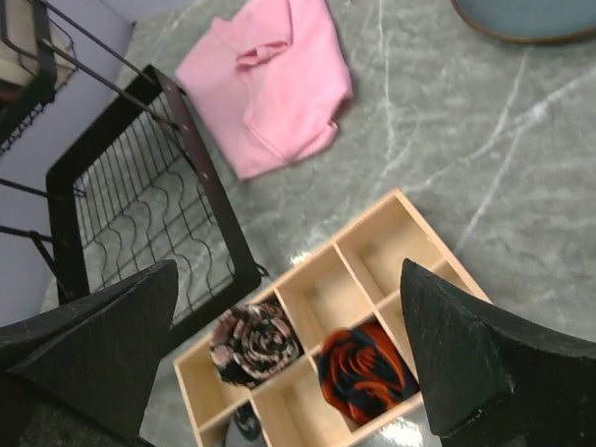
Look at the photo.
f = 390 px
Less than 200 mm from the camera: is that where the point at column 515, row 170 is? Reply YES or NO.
NO
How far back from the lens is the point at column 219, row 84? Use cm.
Approximately 58.3 cm.
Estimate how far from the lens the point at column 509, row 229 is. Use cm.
Close to 34.3 cm.
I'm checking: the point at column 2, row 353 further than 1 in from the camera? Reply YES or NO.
YES
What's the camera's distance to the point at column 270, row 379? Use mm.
The camera is 363 mm from the point at column 270, row 379.
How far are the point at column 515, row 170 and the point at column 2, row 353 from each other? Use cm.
Just about 39.0 cm.
